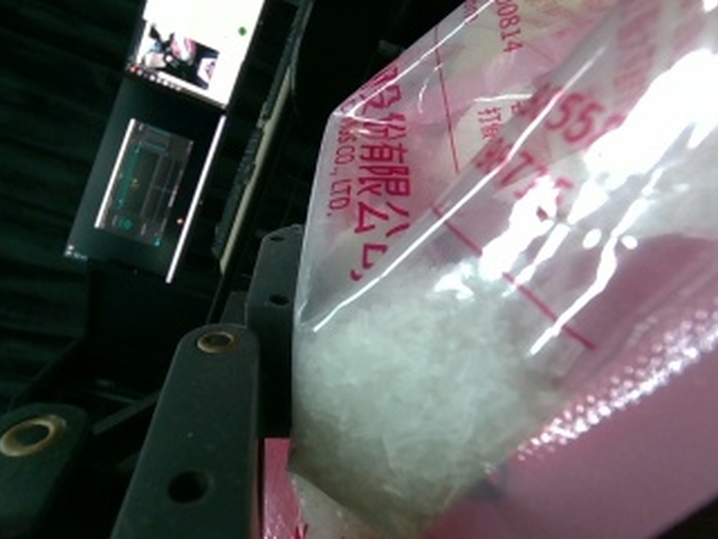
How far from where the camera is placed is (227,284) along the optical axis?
1.124 metres

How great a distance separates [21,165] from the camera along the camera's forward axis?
1540 mm

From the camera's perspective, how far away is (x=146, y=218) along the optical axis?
139.3 centimetres

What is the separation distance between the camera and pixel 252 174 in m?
1.193

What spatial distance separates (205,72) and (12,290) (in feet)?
3.359

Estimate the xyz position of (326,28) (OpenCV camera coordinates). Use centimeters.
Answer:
(-5.9, -43.4, 86.8)

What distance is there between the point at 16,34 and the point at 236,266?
1.141 m

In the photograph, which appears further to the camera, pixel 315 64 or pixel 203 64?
pixel 203 64

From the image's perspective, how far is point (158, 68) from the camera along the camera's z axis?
132.2 centimetres

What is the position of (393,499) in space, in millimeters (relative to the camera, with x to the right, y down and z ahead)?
(5, 33, 69)

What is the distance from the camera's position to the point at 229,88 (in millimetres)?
1367

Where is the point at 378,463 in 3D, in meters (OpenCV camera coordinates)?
(0.003, 0.028, 0.069)

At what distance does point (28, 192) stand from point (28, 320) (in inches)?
17.52

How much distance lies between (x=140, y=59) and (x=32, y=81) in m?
0.497

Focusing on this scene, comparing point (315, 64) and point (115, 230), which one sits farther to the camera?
point (115, 230)

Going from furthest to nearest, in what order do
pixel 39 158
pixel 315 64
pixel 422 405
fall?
pixel 39 158
pixel 315 64
pixel 422 405

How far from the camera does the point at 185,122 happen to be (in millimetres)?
1367

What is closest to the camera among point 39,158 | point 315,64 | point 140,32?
point 315,64

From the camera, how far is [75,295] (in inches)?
64.11

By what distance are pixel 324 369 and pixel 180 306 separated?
5.180 ft

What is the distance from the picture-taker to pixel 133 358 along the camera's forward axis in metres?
1.571

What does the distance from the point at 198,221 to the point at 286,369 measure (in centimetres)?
145.6

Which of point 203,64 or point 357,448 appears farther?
point 203,64
